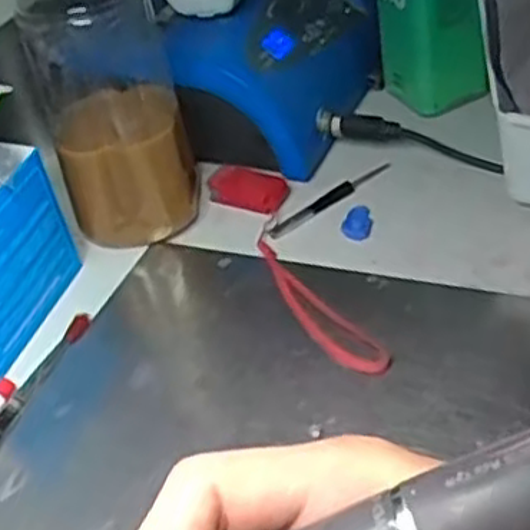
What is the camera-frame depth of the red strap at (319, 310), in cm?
43.1
